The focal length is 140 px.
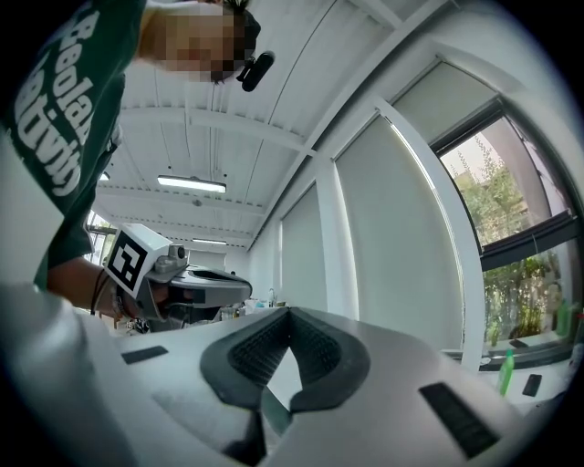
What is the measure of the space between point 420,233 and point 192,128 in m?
2.636

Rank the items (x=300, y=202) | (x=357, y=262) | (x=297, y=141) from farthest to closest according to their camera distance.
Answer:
(x=300, y=202), (x=297, y=141), (x=357, y=262)

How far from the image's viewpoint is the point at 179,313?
137 mm

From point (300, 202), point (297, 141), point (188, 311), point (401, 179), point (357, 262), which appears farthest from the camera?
point (300, 202)

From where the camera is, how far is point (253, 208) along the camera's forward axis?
3.076 meters

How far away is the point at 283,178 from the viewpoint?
241.4cm

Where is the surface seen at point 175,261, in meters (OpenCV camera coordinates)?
(-0.158, 0.032, 0.156)

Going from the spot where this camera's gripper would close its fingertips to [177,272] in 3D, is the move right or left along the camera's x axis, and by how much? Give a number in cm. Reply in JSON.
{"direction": "left", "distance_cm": 14.2}

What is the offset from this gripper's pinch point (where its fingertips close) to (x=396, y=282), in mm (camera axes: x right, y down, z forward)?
(708, 245, 676)

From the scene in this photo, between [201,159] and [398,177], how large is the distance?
2566mm

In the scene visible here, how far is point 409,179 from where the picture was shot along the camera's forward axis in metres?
0.742

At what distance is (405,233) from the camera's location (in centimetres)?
76.5

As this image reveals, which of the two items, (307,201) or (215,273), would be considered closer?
(215,273)

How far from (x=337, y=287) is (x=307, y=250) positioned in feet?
2.761

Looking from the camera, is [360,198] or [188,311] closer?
[188,311]

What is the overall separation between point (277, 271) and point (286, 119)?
7.986 feet

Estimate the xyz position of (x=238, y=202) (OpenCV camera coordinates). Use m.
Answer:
(-1.187, -0.800, 2.926)

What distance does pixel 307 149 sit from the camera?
1.648 metres

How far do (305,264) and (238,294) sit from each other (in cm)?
176.8

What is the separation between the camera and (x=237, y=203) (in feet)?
9.653

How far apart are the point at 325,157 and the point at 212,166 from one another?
1808mm

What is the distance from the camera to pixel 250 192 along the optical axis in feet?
8.863

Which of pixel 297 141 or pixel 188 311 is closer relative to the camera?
pixel 188 311

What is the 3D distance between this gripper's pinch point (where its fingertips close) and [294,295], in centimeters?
206.3

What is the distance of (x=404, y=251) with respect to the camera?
2.492 feet

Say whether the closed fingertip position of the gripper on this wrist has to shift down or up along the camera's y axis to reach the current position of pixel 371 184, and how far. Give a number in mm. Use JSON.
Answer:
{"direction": "up", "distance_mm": 507}

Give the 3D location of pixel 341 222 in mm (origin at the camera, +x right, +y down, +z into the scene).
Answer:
(471, -151, 1270)
